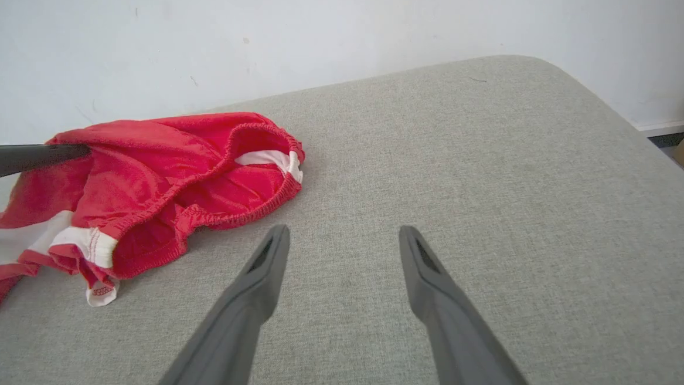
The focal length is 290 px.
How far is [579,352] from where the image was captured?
146mm

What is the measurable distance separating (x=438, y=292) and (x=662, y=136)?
96.2 centimetres

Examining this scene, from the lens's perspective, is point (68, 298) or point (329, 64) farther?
point (329, 64)

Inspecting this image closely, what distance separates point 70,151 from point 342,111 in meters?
0.260

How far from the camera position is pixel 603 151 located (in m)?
0.241

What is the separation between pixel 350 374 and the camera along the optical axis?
0.159m

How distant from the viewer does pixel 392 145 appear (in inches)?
10.92

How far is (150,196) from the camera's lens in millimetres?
225

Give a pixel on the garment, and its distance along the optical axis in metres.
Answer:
(146, 181), 0.234 metres

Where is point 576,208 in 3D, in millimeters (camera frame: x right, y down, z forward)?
(170, 11, 203)

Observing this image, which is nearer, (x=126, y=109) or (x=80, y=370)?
(x=80, y=370)

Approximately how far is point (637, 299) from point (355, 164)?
0.212 meters

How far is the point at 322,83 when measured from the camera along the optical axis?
1.790 feet

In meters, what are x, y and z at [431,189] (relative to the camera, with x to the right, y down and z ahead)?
(0.072, -0.002, 0.232)

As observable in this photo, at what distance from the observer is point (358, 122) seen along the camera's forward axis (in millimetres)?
314

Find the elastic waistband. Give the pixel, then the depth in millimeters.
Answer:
(258, 162), 259 millimeters

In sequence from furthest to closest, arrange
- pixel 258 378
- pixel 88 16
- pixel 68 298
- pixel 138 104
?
pixel 138 104 → pixel 88 16 → pixel 68 298 → pixel 258 378

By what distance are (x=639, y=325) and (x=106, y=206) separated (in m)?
0.357

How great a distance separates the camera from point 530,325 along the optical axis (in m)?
0.158
